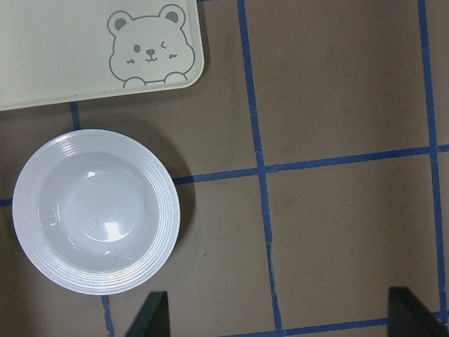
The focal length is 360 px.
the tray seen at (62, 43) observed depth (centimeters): 48.0
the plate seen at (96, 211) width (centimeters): 22.2
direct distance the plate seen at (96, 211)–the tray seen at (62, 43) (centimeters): 23.0
